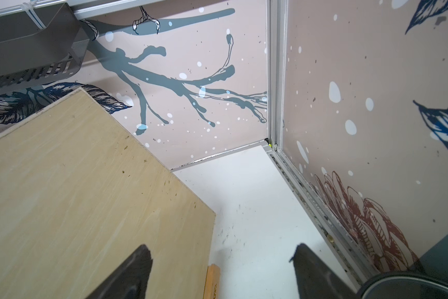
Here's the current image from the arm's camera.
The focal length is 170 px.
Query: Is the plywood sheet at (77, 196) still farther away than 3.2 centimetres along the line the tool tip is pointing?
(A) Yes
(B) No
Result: (A) Yes
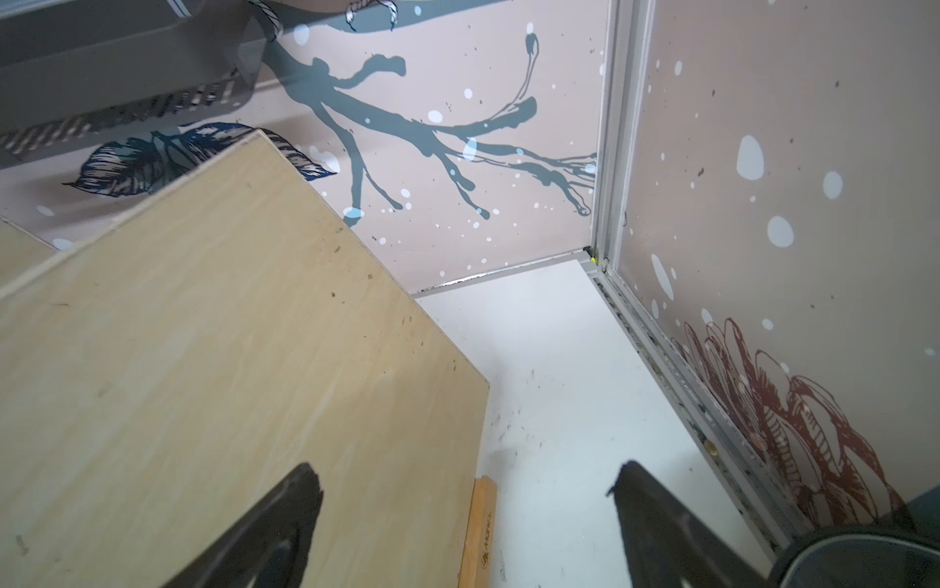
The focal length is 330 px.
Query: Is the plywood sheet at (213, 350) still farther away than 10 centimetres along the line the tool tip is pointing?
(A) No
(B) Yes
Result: (A) No
